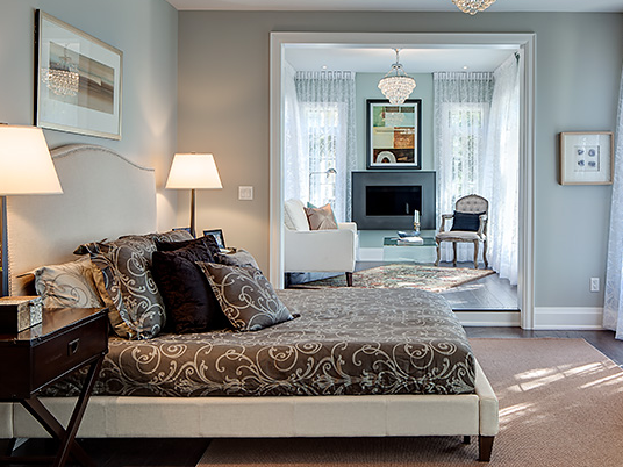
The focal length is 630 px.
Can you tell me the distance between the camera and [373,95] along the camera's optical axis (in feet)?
29.3

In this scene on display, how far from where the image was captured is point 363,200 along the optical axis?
29.5ft

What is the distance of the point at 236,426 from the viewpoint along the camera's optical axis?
2.74 meters

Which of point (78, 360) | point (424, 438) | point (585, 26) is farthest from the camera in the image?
point (585, 26)

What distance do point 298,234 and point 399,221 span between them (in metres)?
2.81

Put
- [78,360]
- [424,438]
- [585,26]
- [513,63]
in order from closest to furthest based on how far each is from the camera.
1. [78,360]
2. [424,438]
3. [585,26]
4. [513,63]

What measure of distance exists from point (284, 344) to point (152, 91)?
256 cm

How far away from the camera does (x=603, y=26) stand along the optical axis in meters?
4.76

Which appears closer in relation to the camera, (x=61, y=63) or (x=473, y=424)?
(x=473, y=424)

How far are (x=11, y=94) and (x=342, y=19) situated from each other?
9.07 feet

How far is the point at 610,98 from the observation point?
4796mm

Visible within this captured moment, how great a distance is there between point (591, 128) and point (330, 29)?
88.2 inches

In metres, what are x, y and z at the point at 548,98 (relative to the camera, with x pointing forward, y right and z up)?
(4.85, 1.90, 1.09)

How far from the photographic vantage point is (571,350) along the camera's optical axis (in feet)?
14.3

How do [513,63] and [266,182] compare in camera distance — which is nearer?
[266,182]

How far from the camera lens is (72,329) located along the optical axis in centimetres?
242

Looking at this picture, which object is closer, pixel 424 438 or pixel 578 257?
pixel 424 438

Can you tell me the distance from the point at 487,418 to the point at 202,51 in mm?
3674

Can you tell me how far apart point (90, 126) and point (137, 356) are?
57.4 inches

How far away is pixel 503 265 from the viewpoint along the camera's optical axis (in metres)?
7.24

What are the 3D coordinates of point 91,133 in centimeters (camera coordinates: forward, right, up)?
(362, -119, 56)

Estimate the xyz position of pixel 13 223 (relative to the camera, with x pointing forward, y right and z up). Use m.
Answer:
(2.91, -1.27, 0.05)

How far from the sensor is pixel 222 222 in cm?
514
